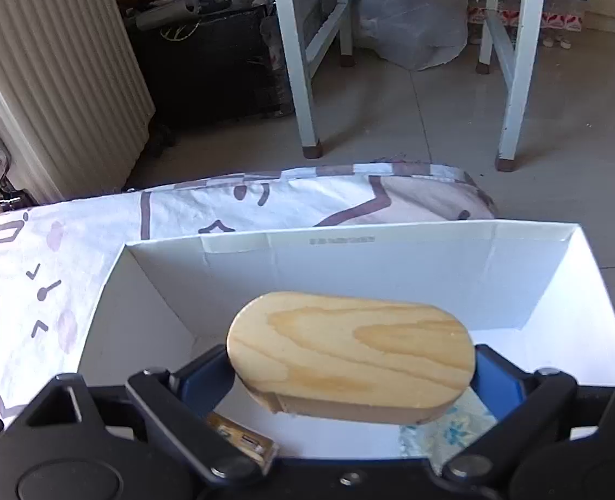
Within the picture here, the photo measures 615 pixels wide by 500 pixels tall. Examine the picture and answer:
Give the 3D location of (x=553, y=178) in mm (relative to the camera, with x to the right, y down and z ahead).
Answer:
(415, -124, 592)

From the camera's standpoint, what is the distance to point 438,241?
21.0 centimetres

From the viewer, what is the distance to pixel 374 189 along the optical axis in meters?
0.373

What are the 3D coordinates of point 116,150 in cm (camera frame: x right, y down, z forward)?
(-33.5, -16.9, 63.4)

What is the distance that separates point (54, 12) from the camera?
428 millimetres

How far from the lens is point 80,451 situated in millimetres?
55

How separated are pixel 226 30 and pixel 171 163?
0.279 metres

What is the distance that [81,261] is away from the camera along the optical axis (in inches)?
15.48

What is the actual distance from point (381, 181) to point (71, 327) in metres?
0.336

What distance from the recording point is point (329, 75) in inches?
35.43

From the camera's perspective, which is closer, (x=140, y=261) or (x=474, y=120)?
(x=140, y=261)

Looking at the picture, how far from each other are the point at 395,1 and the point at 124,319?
0.867 m

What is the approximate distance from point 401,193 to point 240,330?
280 millimetres

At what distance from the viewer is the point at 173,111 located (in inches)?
30.87

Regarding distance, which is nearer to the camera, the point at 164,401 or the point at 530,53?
the point at 164,401

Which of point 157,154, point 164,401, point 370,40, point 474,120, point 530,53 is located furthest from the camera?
point 370,40

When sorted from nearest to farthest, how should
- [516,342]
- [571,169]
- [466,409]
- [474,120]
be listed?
1. [466,409]
2. [516,342]
3. [571,169]
4. [474,120]

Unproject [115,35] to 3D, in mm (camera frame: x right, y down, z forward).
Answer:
(-356, -378, 596)

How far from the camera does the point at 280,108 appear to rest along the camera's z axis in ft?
2.544

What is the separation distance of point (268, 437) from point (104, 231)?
29.1 centimetres

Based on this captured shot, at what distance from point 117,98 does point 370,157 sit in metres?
0.466

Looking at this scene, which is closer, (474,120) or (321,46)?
(321,46)

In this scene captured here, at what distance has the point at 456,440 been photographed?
0.207 meters
